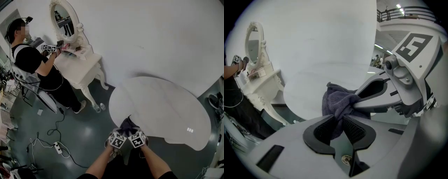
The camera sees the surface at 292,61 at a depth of forty-five centimetres.
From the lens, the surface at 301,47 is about forty centimetres away.
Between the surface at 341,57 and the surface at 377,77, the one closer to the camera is the surface at 377,77.
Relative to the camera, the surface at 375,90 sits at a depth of twelve centimetres.
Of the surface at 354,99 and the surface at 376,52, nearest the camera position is the surface at 354,99.
